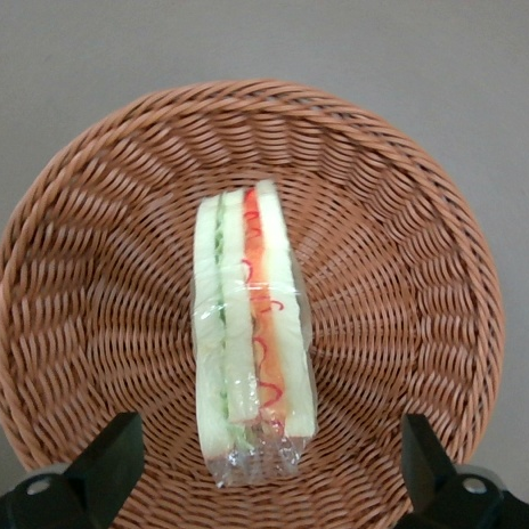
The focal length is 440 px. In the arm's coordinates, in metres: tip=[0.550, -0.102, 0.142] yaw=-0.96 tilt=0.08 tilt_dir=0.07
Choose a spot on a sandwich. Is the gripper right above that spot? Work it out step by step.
Sandwich: pixel (250, 331)
Going straight down, the gripper lands at: (276, 404)
Gap right in the picture ≈ -0.012 m
Gap up in the picture ≈ 0.026 m
Picture right, in the arm's axes = (cos(yaw), sin(yaw)) = (cos(-0.96), sin(-0.96)) = (0.574, -0.819)
Picture up, in the arm's axes = (-sin(yaw), cos(yaw)) = (0.819, 0.574)
Move = gap right × picture right + gap up × picture up = -0.012 × (0.574, -0.819) + 0.026 × (0.819, 0.574) = (0.014, 0.025) m
Goal = tip + move = (0.550, -0.102) + (0.014, 0.025) = (0.564, -0.077) m
Distance to move = √(0.014² + 0.025²) = 0.029 m
Lined up (within 0.02 m)? 0.029 ≥ 0.02, so no
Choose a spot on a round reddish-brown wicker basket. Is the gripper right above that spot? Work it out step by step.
Round reddish-brown wicker basket: pixel (397, 228)
Going straight down, the gripper lands at: (276, 404)
Gap right in the picture ≈ 0.075 m
Gap up in the picture ≈ 0.072 m
Picture right, in the arm's axes = (cos(yaw), sin(yaw)) = (cos(-0.96), sin(-0.96)) = (0.574, -0.819)
Picture up, in the arm's axes = (-sin(yaw), cos(yaw)) = (0.819, 0.574)
Move = gap right × picture right + gap up × picture up = 0.075 × (0.574, -0.819) + 0.072 × (0.819, 0.574) = (0.102, -0.020) m
Goal = tip + move = (0.550, -0.102) + (0.102, -0.020) = (0.652, -0.122) m
Distance to move = √(0.102² + (-0.020)²) = 0.104 m
Lined up (within 0.02 m)? 0.104 ≥ 0.02, so no
